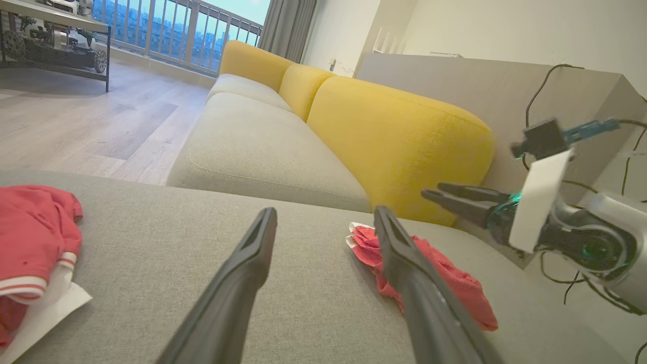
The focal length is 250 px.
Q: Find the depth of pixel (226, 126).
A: 0.837 m.
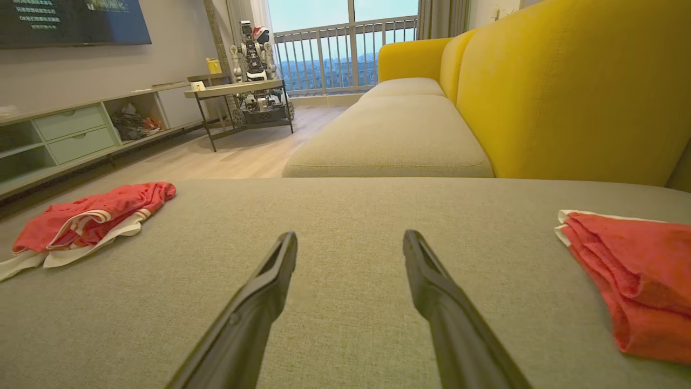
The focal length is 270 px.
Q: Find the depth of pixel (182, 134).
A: 2.873 m.
